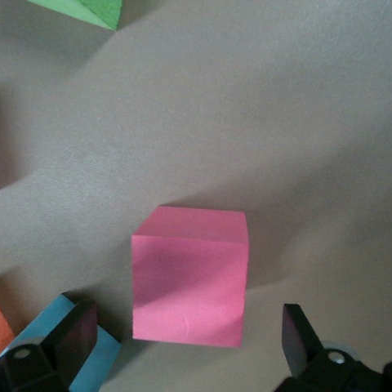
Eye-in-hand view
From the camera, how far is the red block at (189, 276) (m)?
The camera is 0.162 m from the red block at (189, 276).

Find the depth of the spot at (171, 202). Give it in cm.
Somewhere near 21.6 cm.

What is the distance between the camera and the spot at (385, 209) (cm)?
Close to 20.2 cm.

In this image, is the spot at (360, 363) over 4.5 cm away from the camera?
Yes

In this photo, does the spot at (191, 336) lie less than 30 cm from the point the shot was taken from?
Yes

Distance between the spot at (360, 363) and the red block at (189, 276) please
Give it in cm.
roughly 8.5 cm

